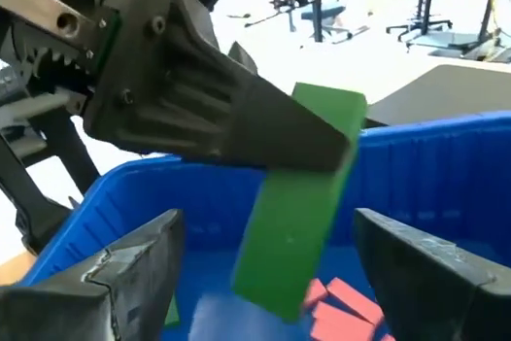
> Looking down from my wrist, is the blue bin at (450, 174) off to my left? Return JSON.
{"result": false}
> How far ahead along the tool axis is the blue bin at (450, 174) from the TCP in cm? Return JSON.
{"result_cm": 26.4}
